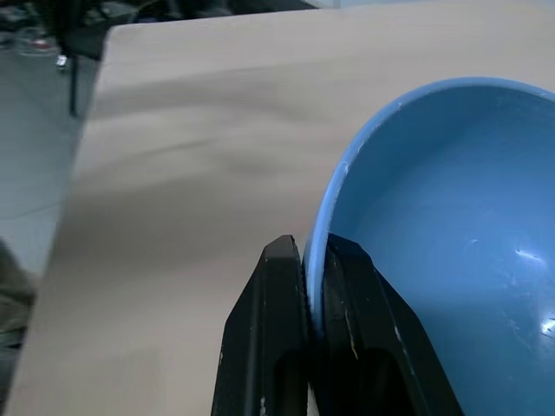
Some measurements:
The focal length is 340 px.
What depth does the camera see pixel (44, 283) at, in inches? Around 7.9 in
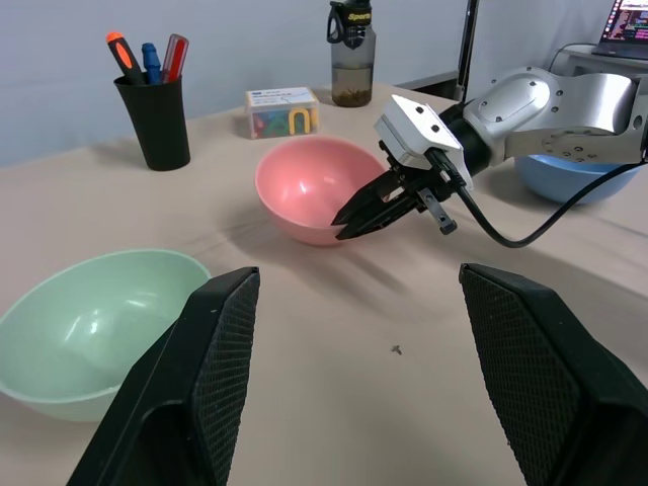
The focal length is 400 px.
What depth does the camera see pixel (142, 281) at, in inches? Around 12.4 in
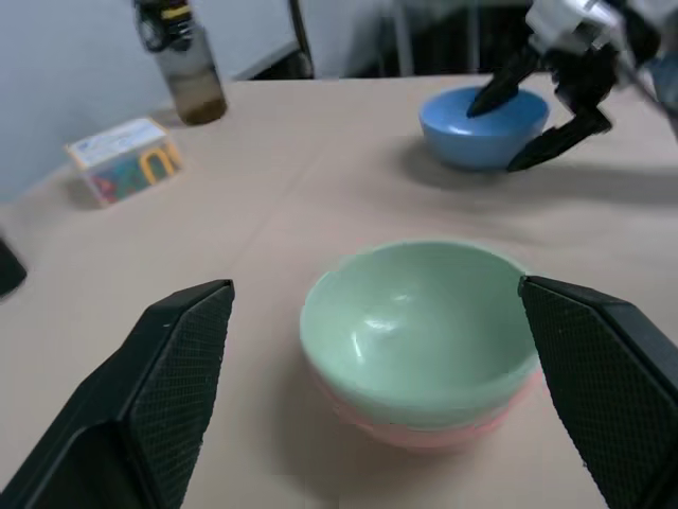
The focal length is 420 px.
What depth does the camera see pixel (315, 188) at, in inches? Around 17.9 in
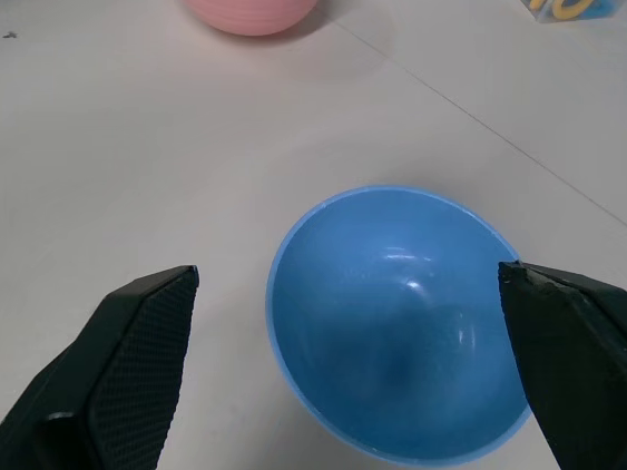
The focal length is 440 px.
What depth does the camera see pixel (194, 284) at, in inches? Around 4.0 in
